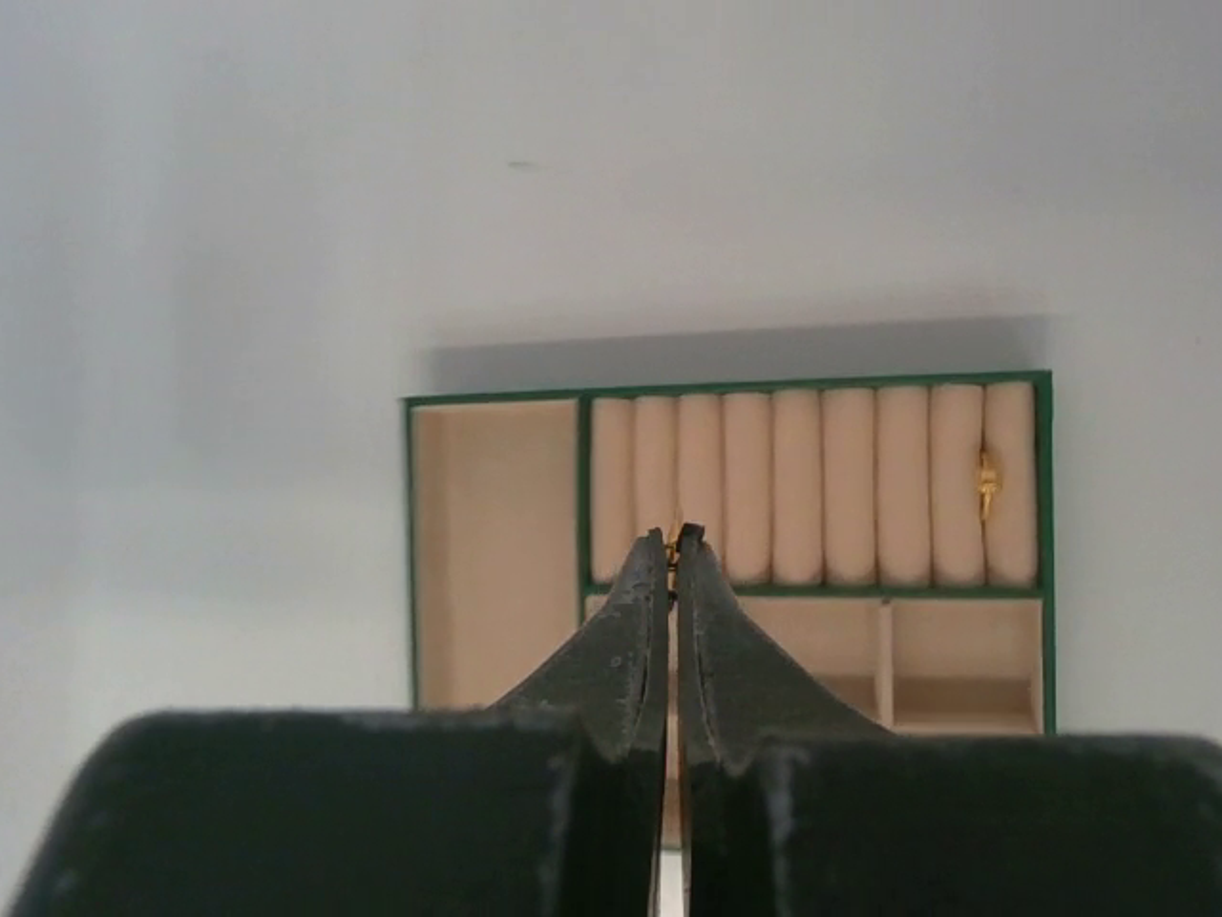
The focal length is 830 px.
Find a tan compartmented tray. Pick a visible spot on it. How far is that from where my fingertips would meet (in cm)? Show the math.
Where the fingertips would meet: pixel (674, 552), depth ≈ 14.9 cm
Tan compartmented tray: pixel (825, 472), depth ≈ 26.4 cm
Ahead = object depth - fingertip depth = 26.4 - 14.9 = 11.5 cm
Right of the fingertips ≈ 4.7 cm
Down from the fingertips ≈ -1.2 cm
Straight-line distance = sqrt(ahead^2 + right^2 + down^2) = sqrt(11.5^2 + 4.7^2 + (-1.2)^2) = 12.5 cm
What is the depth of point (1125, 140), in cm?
25.9
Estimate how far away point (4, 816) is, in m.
0.368
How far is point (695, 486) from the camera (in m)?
0.271
